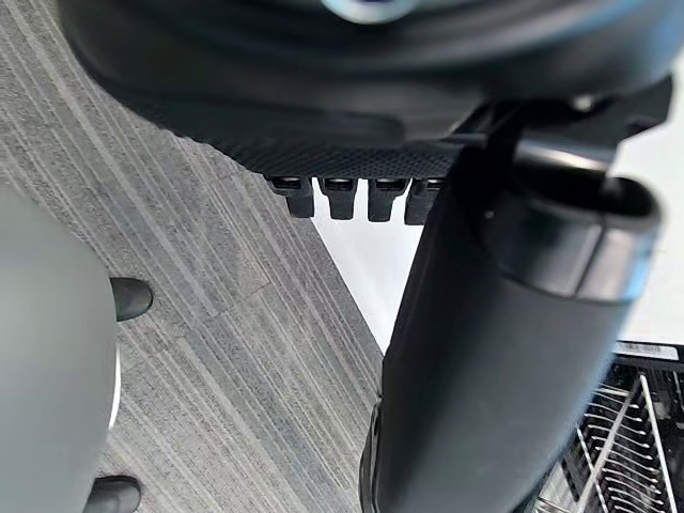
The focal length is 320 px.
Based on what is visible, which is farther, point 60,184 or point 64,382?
point 60,184

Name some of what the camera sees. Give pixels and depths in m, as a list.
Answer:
- ribbed grey carpet floor [215, 322]: 0.583 m

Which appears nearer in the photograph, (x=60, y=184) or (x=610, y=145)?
(x=610, y=145)

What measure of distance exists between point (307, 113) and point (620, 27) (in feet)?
0.135

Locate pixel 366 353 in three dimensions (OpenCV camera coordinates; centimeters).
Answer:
(2.2, 19.5, 75.9)

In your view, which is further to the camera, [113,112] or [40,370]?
[113,112]

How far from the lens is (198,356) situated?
1.854 feet

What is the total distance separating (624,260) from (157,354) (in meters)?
0.629

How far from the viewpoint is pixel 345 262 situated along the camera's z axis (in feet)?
2.263

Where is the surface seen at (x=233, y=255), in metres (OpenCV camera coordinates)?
(-0.233, -0.030, 0.604)

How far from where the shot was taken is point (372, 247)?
1.954 ft

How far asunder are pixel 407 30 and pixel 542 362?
4.7 cm

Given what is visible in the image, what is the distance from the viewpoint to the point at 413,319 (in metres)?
0.055

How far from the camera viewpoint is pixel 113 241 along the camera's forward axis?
0.509m

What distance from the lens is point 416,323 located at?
0.054 meters

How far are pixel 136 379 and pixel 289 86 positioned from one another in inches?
24.35

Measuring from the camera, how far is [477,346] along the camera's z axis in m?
0.046

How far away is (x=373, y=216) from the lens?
145mm
